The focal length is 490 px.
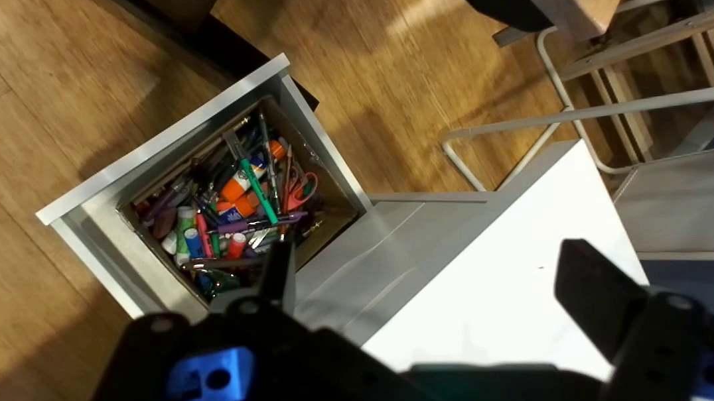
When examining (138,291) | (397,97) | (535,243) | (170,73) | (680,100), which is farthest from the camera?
(397,97)

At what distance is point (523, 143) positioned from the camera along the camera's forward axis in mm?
1396

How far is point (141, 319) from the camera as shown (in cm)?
10.7

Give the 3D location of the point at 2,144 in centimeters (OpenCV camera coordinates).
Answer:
(-64.6, -10.2, 85.9)

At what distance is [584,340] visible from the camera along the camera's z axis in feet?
1.47

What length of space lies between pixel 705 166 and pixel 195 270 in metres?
1.30

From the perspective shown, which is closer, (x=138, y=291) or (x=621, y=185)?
(x=138, y=291)

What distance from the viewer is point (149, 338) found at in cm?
10.1

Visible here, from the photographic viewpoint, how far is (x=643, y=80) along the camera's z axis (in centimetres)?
165.9

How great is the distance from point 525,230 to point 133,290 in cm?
44.5

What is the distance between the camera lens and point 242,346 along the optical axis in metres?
0.11

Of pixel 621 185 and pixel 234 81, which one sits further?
pixel 621 185

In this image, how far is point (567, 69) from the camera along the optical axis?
1445mm

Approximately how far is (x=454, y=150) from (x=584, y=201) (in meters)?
0.84

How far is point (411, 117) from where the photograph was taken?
48.48 inches

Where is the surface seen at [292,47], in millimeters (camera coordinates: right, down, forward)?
(-146, -343, 1085)

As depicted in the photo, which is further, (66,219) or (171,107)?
(171,107)

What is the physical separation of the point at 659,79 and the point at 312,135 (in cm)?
154.1

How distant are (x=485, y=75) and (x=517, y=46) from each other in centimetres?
15.1

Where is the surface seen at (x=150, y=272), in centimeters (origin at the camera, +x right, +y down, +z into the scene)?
(-26.5, 9.3, 61.2)

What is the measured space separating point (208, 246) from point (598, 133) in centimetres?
132.9

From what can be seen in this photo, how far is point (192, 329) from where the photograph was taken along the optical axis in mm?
111

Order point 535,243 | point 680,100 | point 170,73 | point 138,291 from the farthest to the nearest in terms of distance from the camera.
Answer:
point 170,73
point 680,100
point 138,291
point 535,243
